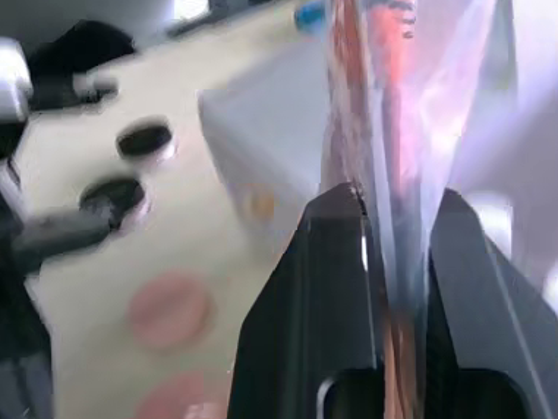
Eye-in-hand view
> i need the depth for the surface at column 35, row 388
Around 20.4 centimetres.
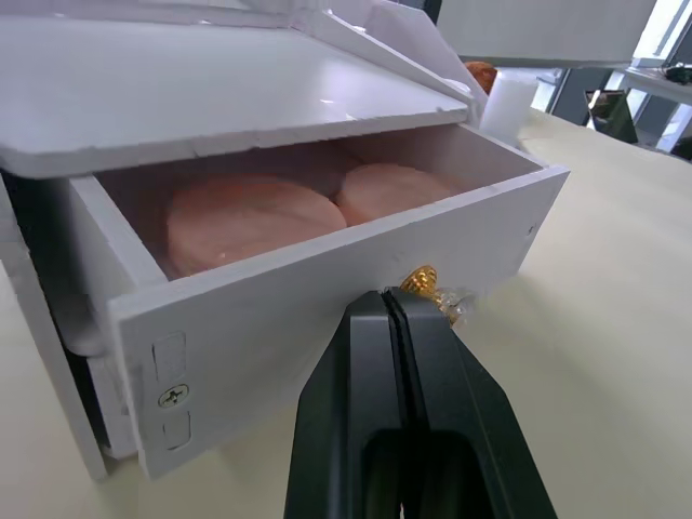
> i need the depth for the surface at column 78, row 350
Around 10.4 centimetres.
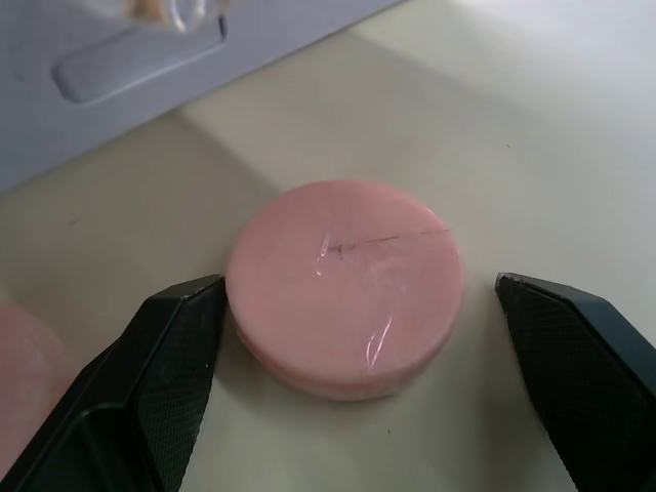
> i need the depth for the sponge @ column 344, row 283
Around 8.7 centimetres.
